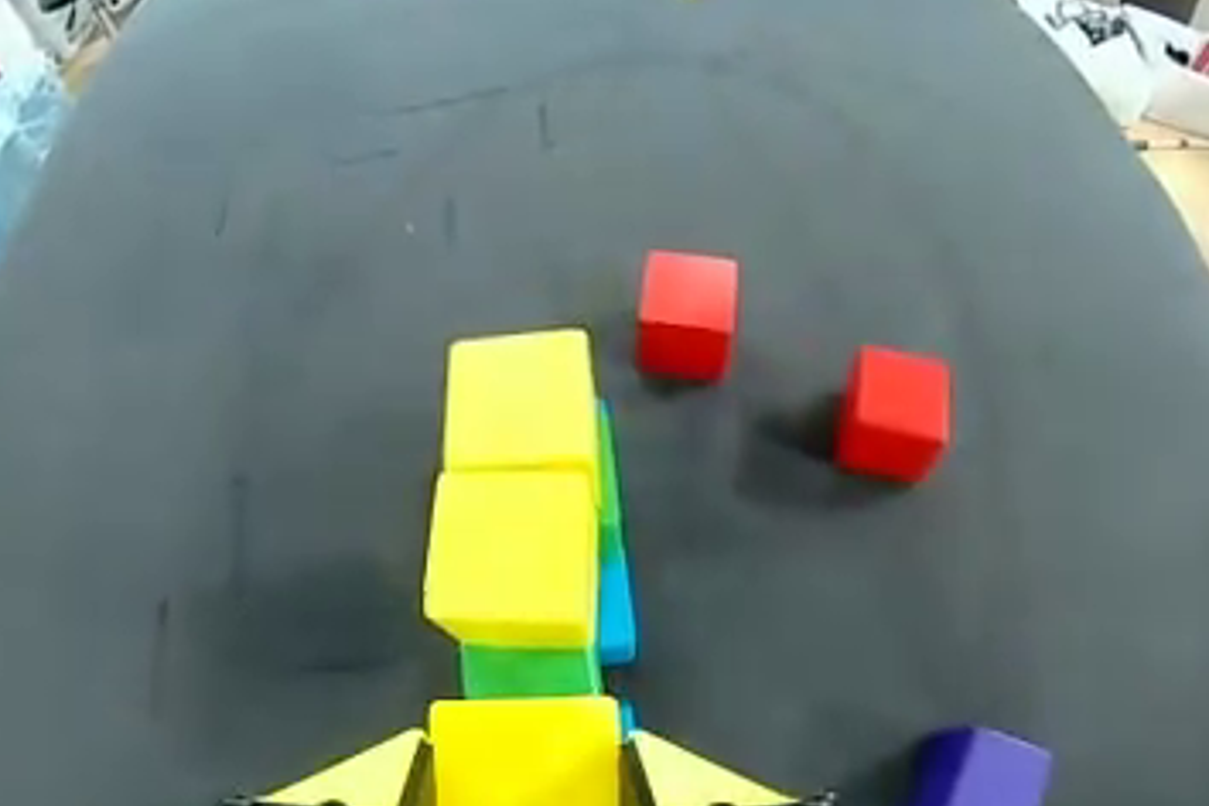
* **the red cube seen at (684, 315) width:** 0.03m
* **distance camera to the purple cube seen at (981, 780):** 0.15m
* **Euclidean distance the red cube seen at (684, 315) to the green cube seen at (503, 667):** 0.13m
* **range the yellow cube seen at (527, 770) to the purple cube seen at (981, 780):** 0.13m
